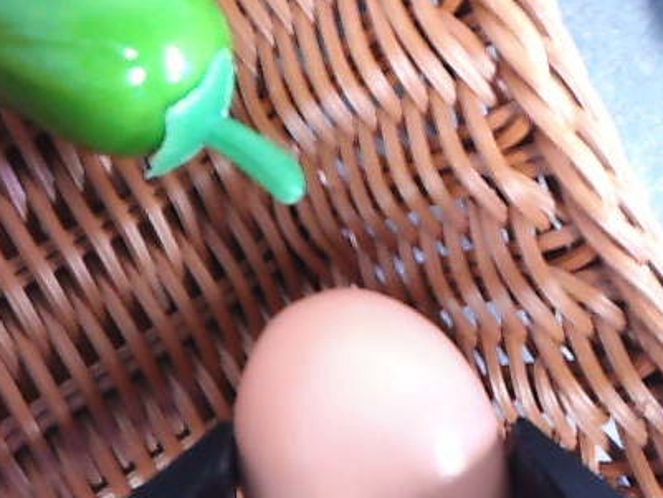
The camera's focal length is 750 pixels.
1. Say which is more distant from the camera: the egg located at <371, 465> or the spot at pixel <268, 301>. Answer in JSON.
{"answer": "spot at pixel <268, 301>"}
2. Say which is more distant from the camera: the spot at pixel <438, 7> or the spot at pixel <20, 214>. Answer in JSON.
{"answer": "spot at pixel <20, 214>"}
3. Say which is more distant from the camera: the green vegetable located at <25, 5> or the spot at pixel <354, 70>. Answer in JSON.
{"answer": "spot at pixel <354, 70>"}
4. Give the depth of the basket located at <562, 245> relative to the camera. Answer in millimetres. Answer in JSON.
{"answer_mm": 116}
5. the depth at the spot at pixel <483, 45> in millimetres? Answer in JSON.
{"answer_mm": 111}
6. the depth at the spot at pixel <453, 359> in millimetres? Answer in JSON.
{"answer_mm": 123}
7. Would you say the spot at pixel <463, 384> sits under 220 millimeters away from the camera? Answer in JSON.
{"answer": true}
